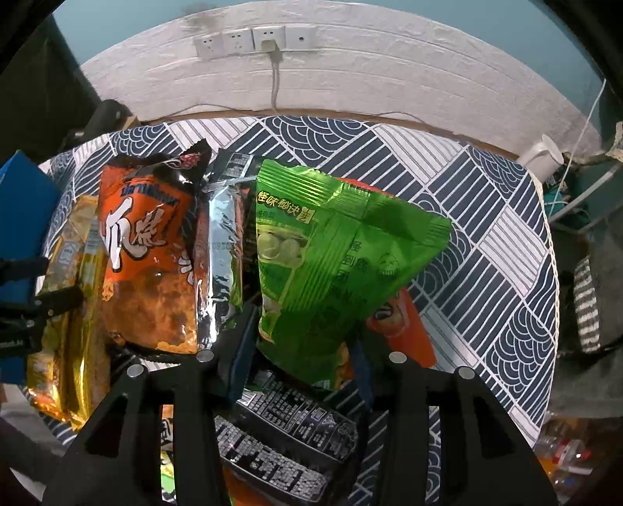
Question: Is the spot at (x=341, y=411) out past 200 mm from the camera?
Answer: no

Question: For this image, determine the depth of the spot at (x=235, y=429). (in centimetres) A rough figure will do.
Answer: 10 cm

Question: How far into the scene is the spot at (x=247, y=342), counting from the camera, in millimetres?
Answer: 84 mm

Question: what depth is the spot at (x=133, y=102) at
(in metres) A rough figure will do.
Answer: 0.56 m

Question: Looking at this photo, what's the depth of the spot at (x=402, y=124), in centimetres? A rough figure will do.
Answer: 63 cm

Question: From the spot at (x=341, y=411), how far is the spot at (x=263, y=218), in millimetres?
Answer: 142 mm

